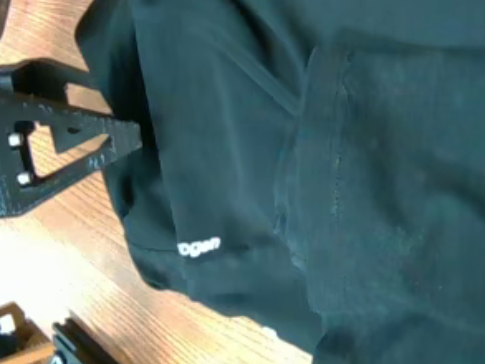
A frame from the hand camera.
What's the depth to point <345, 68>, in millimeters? About 250 millimeters
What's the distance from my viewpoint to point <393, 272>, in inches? About 9.5 inches
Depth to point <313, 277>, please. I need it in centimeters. About 27.2 centimeters
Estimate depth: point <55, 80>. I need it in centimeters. About 38.2 centimeters
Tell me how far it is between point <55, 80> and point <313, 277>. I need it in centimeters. About 23.0 centimeters
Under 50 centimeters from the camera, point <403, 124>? Yes
